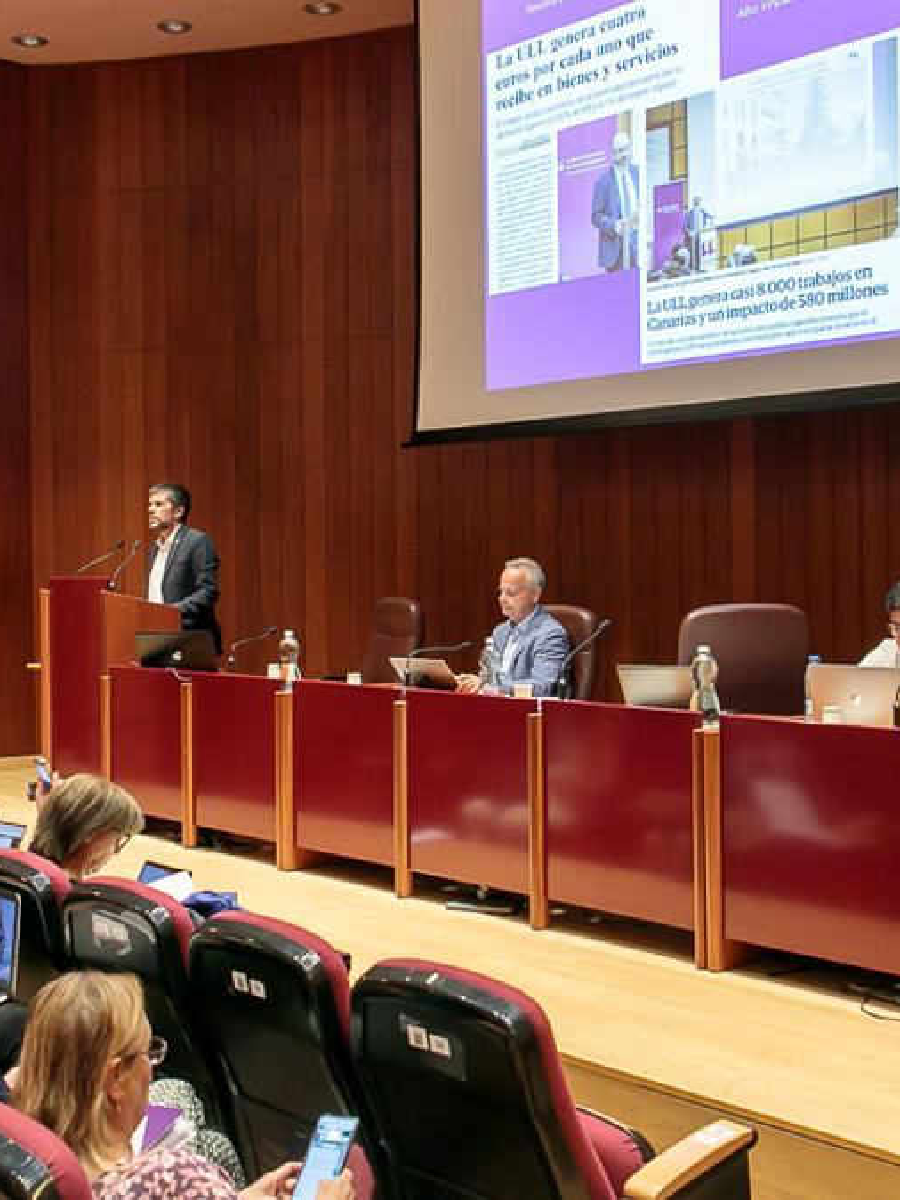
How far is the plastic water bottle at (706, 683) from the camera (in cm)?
357.4
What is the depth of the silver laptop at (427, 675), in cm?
460.2
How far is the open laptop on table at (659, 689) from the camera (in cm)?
389.5
